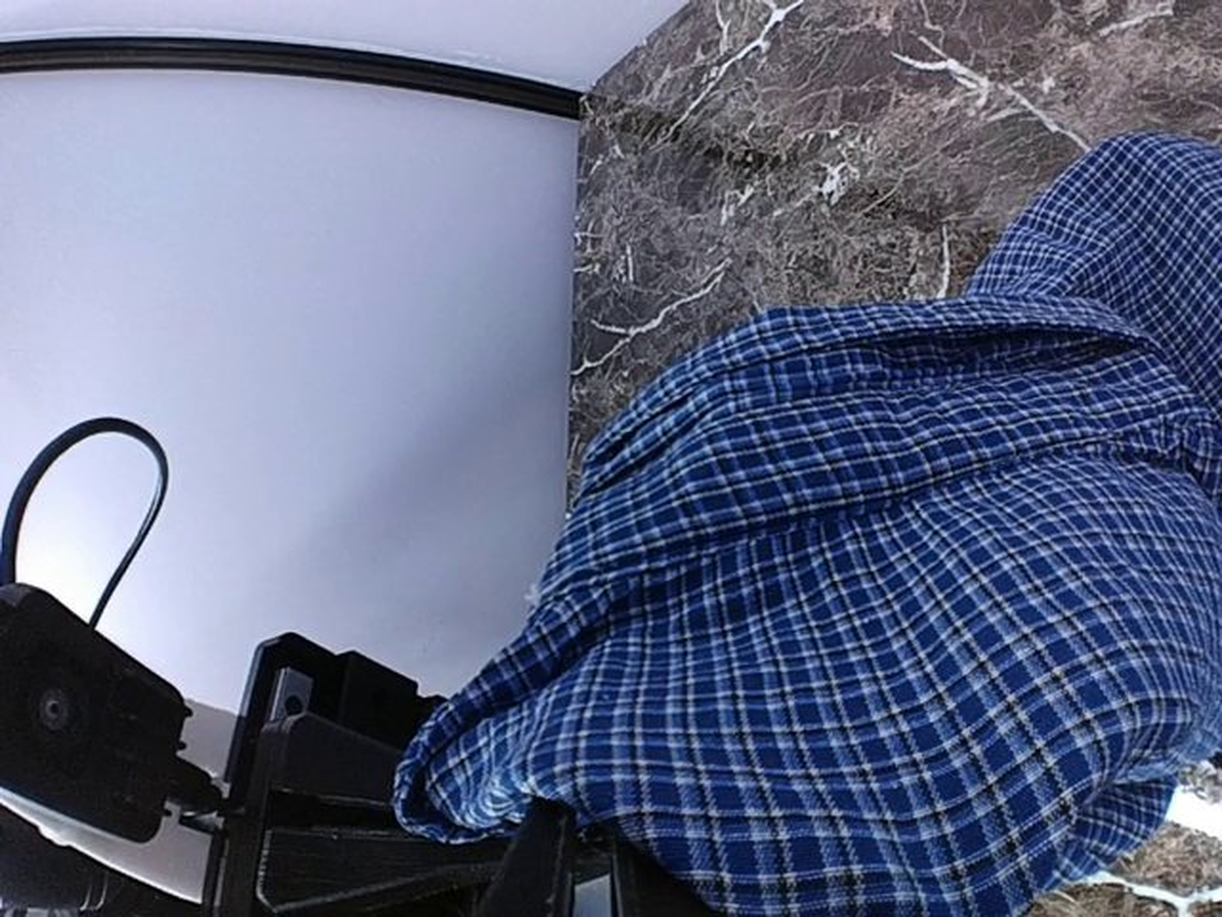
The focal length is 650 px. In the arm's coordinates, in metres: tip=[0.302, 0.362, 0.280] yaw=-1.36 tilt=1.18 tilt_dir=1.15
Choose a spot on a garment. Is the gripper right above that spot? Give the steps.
Garment: at (867, 648)
Going straight down, the gripper lands at: (1137, 612)
Gap right in the picture ≈ 0.011 m, after correcting for the viewing angle (in raw pixels, the point is left of the landing spot)
Gap up in the picture ≈ 0.019 m, after correcting for the viewing angle (in raw pixels, the point is below the landing spot)
Picture right, in the arm's axes = (cos(yaw), sin(yaw)) = (cos(-1.36), sin(-1.36)) = (0.209, -0.978)
Picture up, in the arm's axes = (-sin(yaw), cos(yaw)) = (0.978, 0.209)
Move = gap right × picture right + gap up × picture up = 0.011 × (0.209, -0.978) + 0.019 × (0.978, 0.209) = (0.021, -0.007) m
Target = tip + move = (0.302, 0.362) + (0.021, -0.007) = (0.323, 0.355) m
Distance to move = √(0.021² + (-0.007)²) = 0.022 m
Lined up (within 0.02 m)? 0.022 ≥ 0.02, so no
